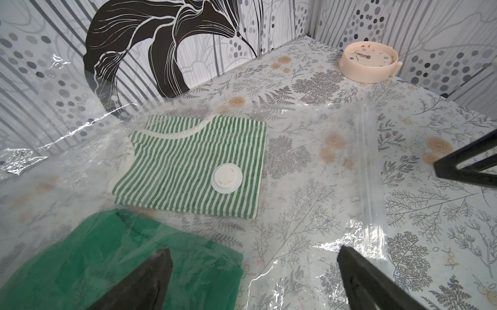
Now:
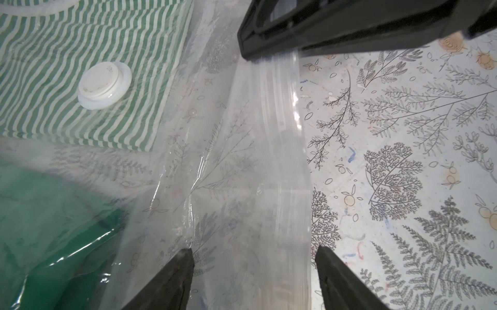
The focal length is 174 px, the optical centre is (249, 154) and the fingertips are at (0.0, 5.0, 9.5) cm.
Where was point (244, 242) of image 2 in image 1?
[308, 302]
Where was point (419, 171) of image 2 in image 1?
[426, 253]
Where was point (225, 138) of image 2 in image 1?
[288, 223]
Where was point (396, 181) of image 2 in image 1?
[410, 260]
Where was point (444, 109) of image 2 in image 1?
[436, 207]
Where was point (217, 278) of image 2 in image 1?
out of view
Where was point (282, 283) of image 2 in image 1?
out of view
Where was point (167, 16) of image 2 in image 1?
[258, 137]
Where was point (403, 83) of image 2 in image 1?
[403, 188]
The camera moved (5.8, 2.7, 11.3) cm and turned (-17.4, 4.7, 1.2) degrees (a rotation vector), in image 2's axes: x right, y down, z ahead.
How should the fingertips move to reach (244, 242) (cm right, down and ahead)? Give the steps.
In image 1: (308, 302)
Lens distortion: small
Corrected for the turn = (308, 302) rotated by (17.4, -4.7, -1.2) degrees = (286, 225)
Shift in x = 286 − 244 = 42 px
Pixels from centre = 286 − 249 = 37 px
Depth = (focal length × move right − pixels from centre × move ahead) / shift = (174 × 5.8 − 37 × 11.3) / 42 = (1009.2 − 418.1) / 42 = 591.1 / 42 = 14.1 cm
Right of the camera ≈ -0.5 cm
Down from the camera ≈ 6.7 cm
Offset = (right, down, depth) − fingertips = (-0.5, 6.7, 14.1) − (0.0, 5.0, 9.5) = (-0.5, 1.7, 4.6) cm
If I closed now, would that point be between the fingertips? no
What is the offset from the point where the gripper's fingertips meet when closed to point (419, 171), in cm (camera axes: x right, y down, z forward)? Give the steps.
In image 1: (426, 253)
Lens distortion: small
Corrected for the turn = (426, 253) rotated by (17.4, -4.7, -1.2) degrees = (384, 185)
Shift in x = 384 − 419 = -35 px
Pixels from centre = 384 − 249 = 135 px
Depth = (focal length × move right − pixels from centre × move ahead) / shift = (174 × 5.8 − 135 × 11.3) / (-35) = (1009.2 − 1525.5) / (-35) = -516.3 / (-35) = 14.8 cm
Right of the camera ≈ 14.4 cm
Down from the camera ≈ 1.3 cm
Offset = (right, down, depth) − fingertips = (14.4, 1.3, 14.8) − (0.0, 5.0, 9.5) = (14.4, -3.7, 5.3) cm
If I closed now, would that point be between the fingertips? no
